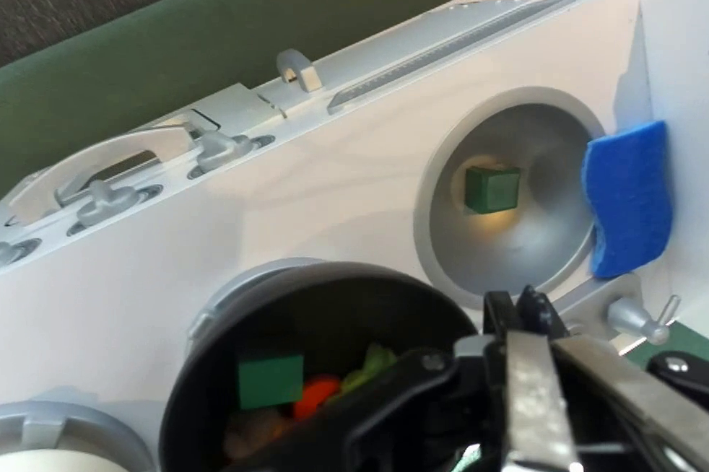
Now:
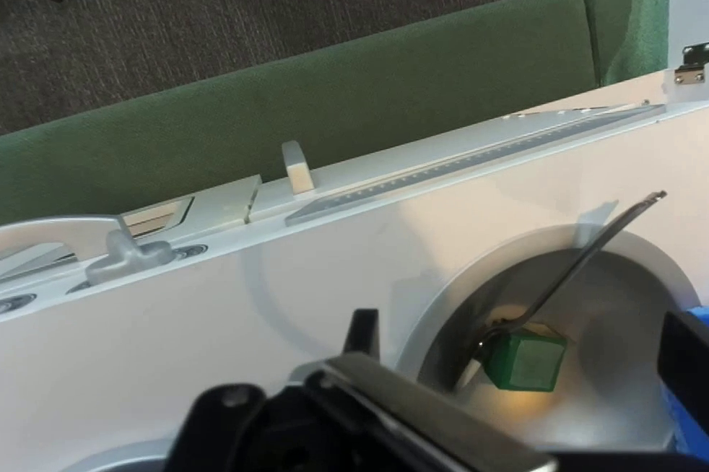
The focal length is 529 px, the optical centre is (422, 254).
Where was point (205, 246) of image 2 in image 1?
[271, 136]
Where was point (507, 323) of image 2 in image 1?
[477, 168]
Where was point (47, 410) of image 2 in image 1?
[212, 246]
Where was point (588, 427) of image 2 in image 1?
[540, 233]
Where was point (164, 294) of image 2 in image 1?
[273, 163]
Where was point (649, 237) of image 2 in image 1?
[569, 90]
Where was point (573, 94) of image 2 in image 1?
out of view
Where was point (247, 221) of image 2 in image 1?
[285, 116]
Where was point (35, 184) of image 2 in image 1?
[36, 115]
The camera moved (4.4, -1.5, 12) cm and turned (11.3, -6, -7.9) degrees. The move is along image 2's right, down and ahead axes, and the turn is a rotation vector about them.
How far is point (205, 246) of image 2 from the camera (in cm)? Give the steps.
Match in image 1: (271, 136)
Lens distortion: small
Without the rotation = (271, 136) rotated by (-11.3, 6, 7.9) degrees = (342, 229)
Shift in x = 342 - 205 = 137 px
Pixels from centre = 342 - 422 = -80 px
Depth = (focal length * move right - pixels from centre * move ahead) / shift = (529 * 4.4 - (-80) * 12) / 137 = (2327.6 - (-960)) / 137 = 3287.6 / 137 = 24.0 cm
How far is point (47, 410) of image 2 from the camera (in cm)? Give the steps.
Match in image 1: (212, 246)
Lens distortion: small
Without the rotation = (212, 246) rotated by (-11.3, 6, 7.9) degrees = (268, 325)
Shift in x = 268 - 47 = 221 px
Pixels from centre = 268 - 422 = -154 px
Depth = (focal length * move right - pixels from centre * move ahead) / shift = (529 * 4.4 - (-154) * 12) / 221 = (2327.6 - (-1848)) / 221 = 4175.6 / 221 = 18.9 cm
